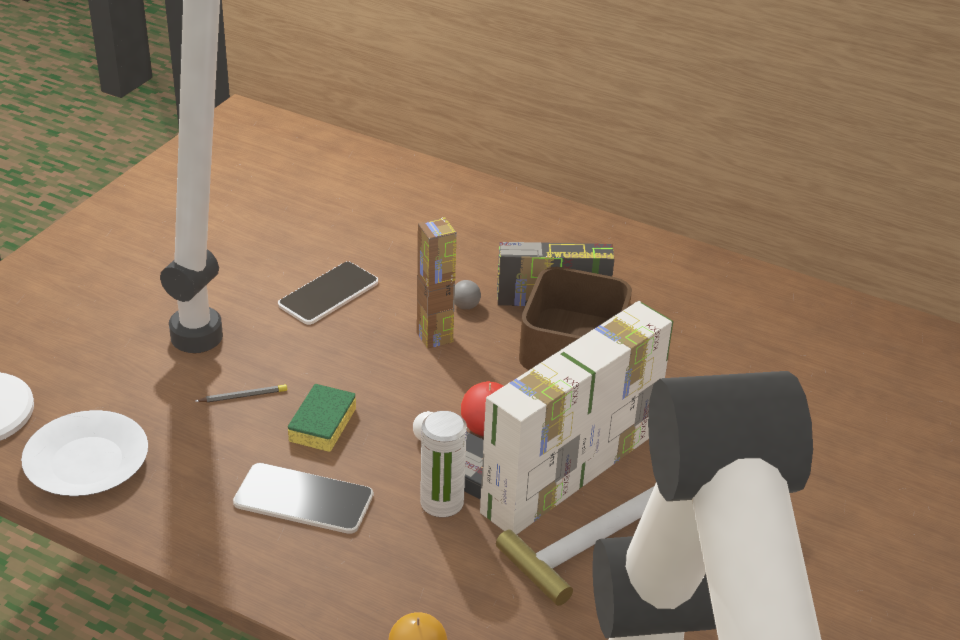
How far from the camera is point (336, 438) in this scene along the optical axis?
1.827 meters

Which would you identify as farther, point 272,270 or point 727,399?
point 272,270

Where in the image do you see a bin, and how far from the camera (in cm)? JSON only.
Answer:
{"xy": [567, 310], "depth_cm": 206.3}

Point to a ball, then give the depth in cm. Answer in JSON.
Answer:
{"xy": [467, 294], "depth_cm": 203.2}

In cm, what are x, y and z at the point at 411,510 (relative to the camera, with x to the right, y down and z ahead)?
(-8.4, 23.3, 174.2)

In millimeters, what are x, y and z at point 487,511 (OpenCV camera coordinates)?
(9, 233, 1728)

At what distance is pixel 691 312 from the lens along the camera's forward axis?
2075mm

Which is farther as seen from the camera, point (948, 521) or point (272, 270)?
point (272, 270)

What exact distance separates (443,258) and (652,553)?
714 millimetres

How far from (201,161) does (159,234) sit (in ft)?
1.439

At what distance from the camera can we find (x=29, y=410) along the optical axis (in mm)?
1838

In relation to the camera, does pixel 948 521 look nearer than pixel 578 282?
Yes

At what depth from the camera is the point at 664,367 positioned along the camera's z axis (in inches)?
70.58

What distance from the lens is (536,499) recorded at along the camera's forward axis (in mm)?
1710

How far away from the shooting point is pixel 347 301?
6.756 ft

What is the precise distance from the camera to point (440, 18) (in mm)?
2225

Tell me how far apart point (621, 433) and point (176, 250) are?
24.79 inches

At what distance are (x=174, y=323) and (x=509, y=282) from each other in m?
0.475

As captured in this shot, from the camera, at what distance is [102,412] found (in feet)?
6.010
